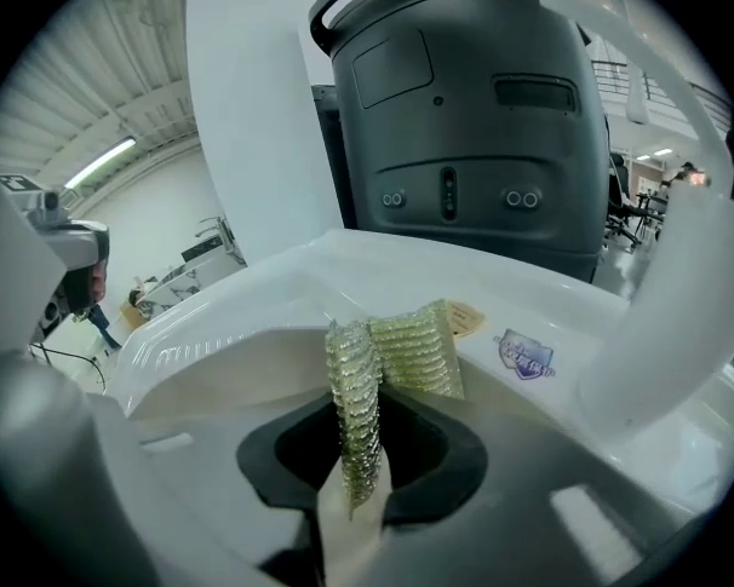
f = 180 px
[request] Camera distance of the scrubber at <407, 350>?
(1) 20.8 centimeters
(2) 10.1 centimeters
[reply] (2)
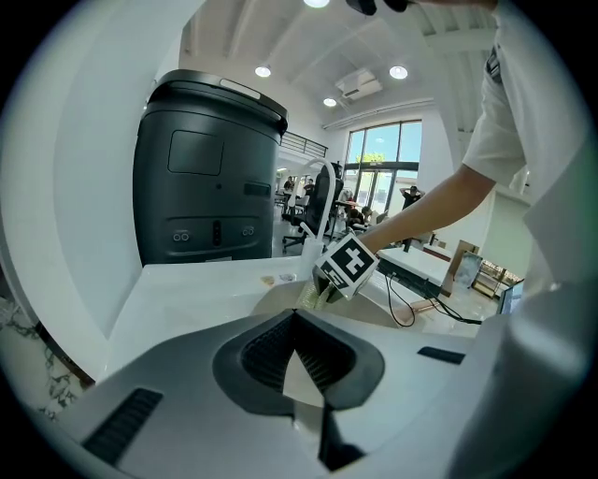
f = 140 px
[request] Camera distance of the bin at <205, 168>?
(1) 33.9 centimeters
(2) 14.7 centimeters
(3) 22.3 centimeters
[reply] (1)
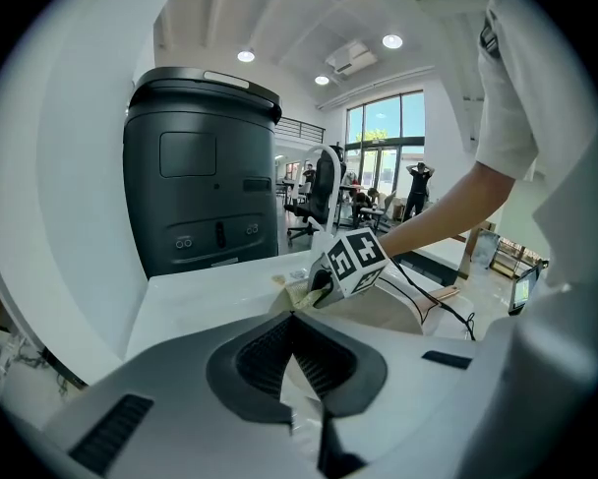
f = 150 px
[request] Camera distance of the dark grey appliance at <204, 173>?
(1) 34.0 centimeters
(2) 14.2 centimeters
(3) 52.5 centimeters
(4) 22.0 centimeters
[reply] (1)
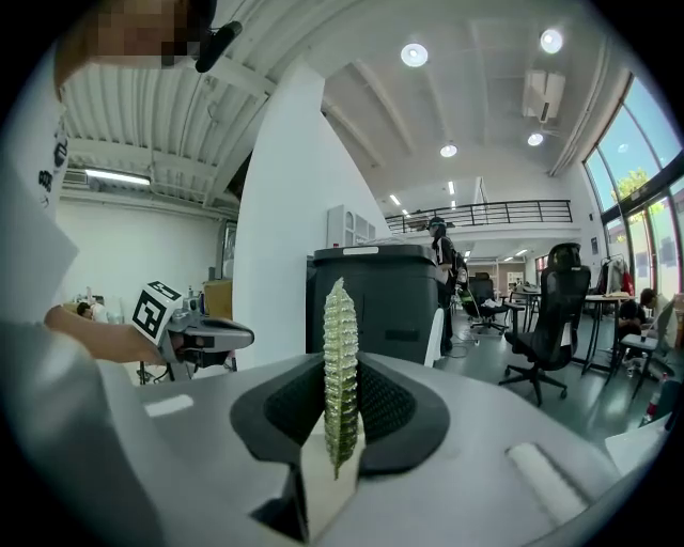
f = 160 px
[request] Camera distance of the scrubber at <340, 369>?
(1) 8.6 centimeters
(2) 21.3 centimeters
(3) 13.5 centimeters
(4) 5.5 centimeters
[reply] (1)
